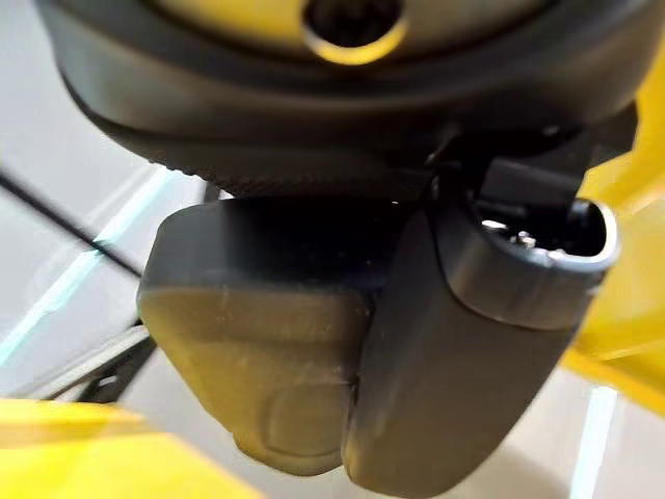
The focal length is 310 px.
the spot at (x=215, y=295) camera distance (m)	0.074
true distance the spot at (x=202, y=164) to the spot at (x=291, y=261) (m)	0.028
lens-to-spot at (x=291, y=261) distance (m)	0.075
3D distance between the spot at (x=238, y=200) and the spot at (x=215, y=295) (m)	0.026
farthest of the spot at (x=238, y=200) and the spot at (x=202, y=164)	spot at (x=238, y=200)
distance between the spot at (x=557, y=245) and the spot at (x=397, y=293) (m)	0.033
the spot at (x=397, y=293) camera distance (m)	0.069
viewer distance to the spot at (x=270, y=308) (m)	0.075
